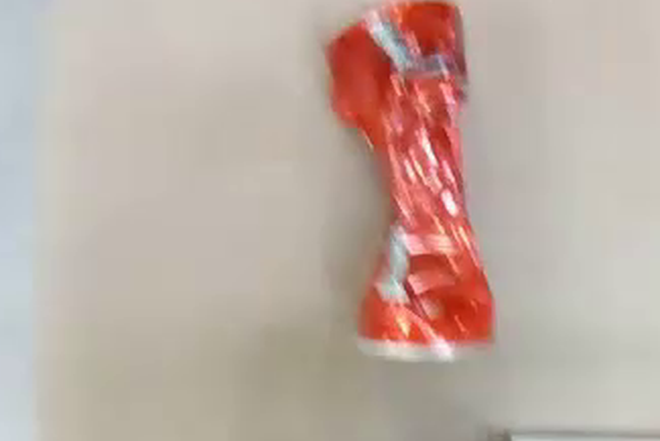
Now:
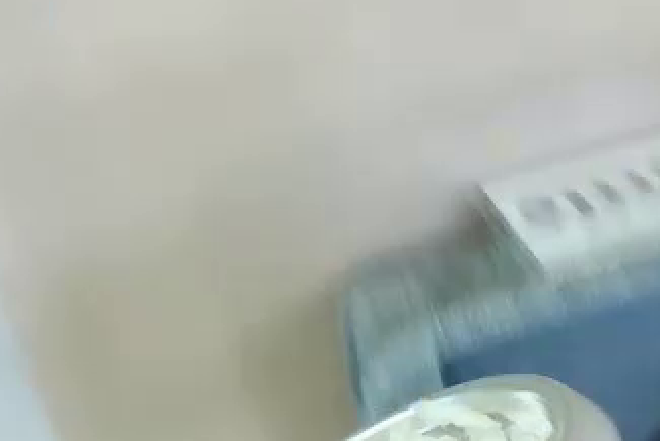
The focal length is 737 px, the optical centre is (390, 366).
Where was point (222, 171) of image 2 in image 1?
[280, 335]
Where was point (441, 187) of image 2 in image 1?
[475, 424]
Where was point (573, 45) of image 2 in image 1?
[649, 332]
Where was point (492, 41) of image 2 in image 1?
[575, 304]
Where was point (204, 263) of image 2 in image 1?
[233, 410]
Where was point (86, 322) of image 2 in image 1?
[107, 416]
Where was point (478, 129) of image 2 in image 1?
[530, 382]
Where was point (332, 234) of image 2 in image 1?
[359, 430]
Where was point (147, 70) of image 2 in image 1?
[246, 212]
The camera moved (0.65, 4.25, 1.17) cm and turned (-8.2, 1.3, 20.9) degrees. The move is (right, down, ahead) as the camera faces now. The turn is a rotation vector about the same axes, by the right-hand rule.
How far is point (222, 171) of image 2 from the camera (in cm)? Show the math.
Match in image 1: (280, 335)
Lens distortion: too large to triangulate
Estimated depth ≈ 28.9 cm
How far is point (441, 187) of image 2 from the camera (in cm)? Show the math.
Match in image 1: (475, 424)
Lens distortion: small
With the camera's turn undone = (475, 424) rotated by (8.2, -1.3, -20.9) degrees = (455, 290)
Disparity in y = 290 - 187 = 103 px
Pixels from centre = 290 - 366 = -76 px
Depth = (focal length × move down - pixels from centre × move ahead) / disparity = (737 × 4.25 - (-76) × 1.17) / 103 = (3132.25 - (-88.92)) / 103 = 3221.17 / 103 = 31.3 cm
